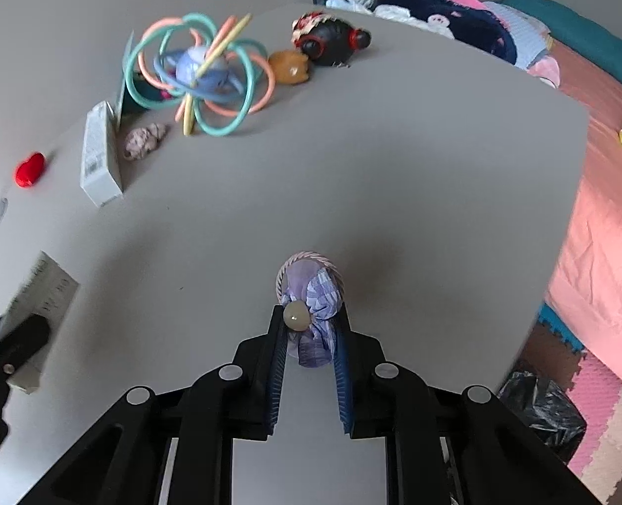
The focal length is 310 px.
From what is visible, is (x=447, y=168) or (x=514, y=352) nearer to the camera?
(x=514, y=352)

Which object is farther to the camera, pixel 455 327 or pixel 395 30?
pixel 395 30

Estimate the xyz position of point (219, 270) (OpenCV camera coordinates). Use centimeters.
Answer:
(-5.0, 1.0, 16.4)

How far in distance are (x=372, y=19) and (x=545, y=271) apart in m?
0.390

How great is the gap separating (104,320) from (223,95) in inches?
6.81

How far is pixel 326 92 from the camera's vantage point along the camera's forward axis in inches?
9.27

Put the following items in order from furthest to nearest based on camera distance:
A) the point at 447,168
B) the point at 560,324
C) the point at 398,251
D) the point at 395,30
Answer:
the point at 560,324, the point at 395,30, the point at 447,168, the point at 398,251

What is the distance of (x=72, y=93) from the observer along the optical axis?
10.42 inches

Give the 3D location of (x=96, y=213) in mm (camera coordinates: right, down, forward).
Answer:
(-171, -30, 199)

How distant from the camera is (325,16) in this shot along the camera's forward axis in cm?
22.5

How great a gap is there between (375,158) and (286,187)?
6.2 centimetres

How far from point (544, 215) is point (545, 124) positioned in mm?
119

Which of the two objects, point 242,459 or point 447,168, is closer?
point 242,459

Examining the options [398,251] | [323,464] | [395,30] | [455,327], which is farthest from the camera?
[395,30]

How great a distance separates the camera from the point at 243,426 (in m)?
0.067

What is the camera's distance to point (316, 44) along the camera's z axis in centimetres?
22.2

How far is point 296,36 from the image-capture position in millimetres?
242

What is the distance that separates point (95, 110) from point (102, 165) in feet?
0.411

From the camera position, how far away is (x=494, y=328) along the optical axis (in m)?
0.131

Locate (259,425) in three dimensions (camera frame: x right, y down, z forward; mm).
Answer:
(-13, 43, 66)

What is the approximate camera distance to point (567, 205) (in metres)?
0.159

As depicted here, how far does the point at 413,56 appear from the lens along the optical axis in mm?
263

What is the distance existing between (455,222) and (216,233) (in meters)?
0.141
